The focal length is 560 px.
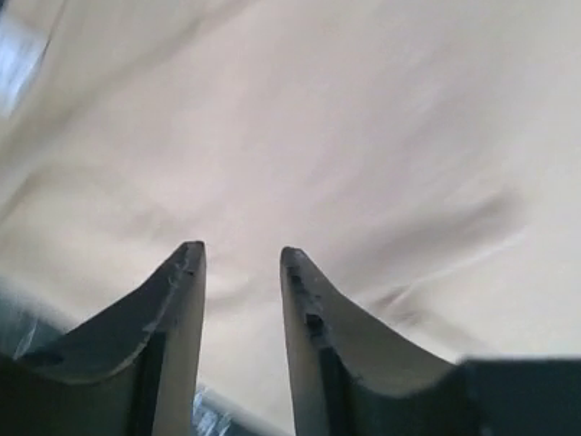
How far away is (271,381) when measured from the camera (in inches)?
12.94

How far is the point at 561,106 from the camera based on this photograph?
301 mm

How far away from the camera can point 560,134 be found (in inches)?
12.07

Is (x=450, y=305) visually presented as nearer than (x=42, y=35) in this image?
No

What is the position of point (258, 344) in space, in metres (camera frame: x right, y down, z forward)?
(-0.018, 0.070, 0.319)

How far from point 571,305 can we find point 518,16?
169 mm

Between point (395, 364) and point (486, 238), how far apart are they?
26.1 centimetres

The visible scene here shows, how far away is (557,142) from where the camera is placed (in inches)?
12.11

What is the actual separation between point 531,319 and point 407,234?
96mm

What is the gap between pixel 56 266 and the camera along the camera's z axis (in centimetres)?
28.7

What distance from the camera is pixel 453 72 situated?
287mm

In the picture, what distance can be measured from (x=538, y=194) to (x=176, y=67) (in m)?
0.205

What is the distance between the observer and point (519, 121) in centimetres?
30.1

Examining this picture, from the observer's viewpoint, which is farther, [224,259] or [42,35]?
[224,259]

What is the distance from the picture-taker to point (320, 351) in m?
0.080

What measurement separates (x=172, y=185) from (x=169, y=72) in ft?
0.185

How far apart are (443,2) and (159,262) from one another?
0.194m

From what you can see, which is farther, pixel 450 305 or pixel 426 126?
pixel 450 305

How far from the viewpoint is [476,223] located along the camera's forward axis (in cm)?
31.5

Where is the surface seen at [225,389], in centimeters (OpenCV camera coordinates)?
(-3.8, 9.8, 32.6)

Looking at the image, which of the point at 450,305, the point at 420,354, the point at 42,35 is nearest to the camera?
the point at 420,354

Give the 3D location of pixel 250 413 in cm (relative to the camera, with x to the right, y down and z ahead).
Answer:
(-2.4, 11.4, 33.4)

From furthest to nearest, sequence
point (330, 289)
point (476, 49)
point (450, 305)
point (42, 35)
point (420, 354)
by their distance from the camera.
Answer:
point (450, 305), point (476, 49), point (42, 35), point (330, 289), point (420, 354)
